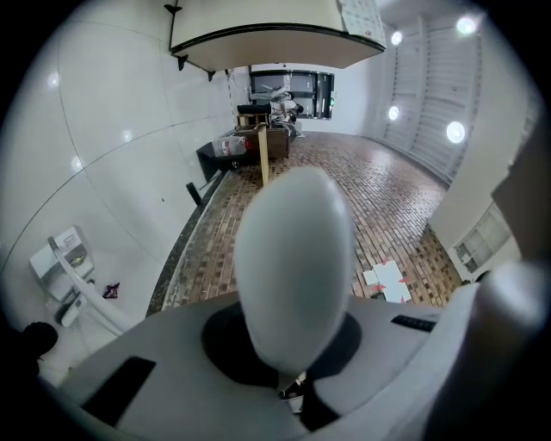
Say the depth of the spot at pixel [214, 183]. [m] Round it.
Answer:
approximately 1.52 metres
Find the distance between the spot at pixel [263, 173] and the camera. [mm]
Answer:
approximately 1306 millimetres
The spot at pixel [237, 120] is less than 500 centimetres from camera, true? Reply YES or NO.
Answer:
YES
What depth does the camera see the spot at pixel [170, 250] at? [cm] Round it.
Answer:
approximately 82 centimetres
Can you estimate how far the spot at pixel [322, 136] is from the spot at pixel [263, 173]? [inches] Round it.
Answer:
approximately 147 inches
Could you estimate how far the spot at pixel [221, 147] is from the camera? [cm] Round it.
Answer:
approximately 147 centimetres
